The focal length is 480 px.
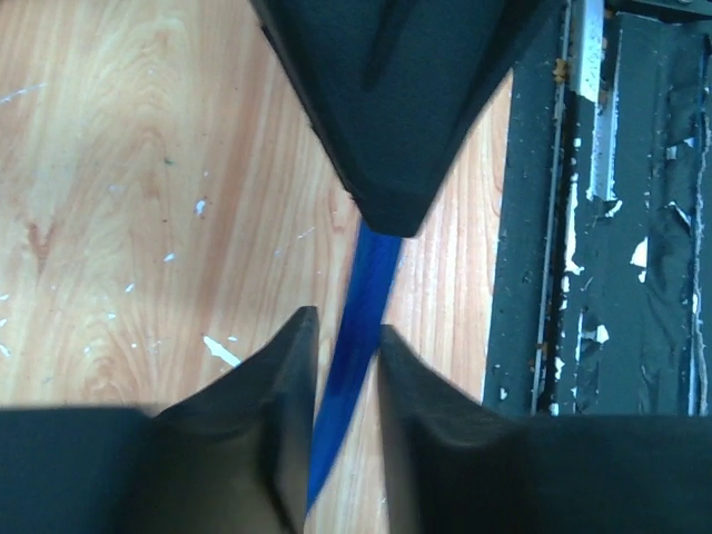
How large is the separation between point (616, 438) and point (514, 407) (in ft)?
0.651

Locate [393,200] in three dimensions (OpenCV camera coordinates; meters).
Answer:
(0.008, -0.014, 0.100)

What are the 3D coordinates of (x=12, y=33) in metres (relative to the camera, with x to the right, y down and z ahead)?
(-0.161, -0.109, 0.220)

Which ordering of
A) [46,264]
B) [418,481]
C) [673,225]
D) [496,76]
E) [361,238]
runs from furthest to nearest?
[673,225], [46,264], [361,238], [496,76], [418,481]

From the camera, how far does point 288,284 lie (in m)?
0.213

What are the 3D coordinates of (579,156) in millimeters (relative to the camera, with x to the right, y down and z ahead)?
(110, -54, 238)

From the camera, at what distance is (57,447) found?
0.106 feet

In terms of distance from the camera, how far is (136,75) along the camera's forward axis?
0.222 meters

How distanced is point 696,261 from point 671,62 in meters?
0.105

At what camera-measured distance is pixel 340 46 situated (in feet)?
0.260

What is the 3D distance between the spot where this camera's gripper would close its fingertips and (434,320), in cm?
7.8

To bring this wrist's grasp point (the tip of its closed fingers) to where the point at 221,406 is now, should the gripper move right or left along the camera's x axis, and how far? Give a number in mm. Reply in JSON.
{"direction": "left", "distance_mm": 19}

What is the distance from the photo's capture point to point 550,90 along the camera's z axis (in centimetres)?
24.6

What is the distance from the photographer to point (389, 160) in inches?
3.71

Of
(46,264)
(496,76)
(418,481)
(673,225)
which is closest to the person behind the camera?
(418,481)

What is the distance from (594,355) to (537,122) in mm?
116

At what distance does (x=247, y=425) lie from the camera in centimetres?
7.0

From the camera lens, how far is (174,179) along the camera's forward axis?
0.216 m

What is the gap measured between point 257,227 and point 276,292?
30 mm

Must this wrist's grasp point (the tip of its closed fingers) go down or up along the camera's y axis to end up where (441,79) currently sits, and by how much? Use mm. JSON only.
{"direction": "up", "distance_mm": 54}

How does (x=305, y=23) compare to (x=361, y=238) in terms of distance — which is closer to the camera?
(x=305, y=23)

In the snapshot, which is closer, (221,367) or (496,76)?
(496,76)

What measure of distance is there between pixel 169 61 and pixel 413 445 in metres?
0.221

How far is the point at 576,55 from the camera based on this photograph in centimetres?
25.0

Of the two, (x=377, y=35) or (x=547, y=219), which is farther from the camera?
(x=547, y=219)

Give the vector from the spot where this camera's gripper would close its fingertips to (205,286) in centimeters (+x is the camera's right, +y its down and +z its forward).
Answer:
(-6.3, -1.1, 6.1)

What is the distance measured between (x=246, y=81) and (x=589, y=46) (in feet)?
0.578
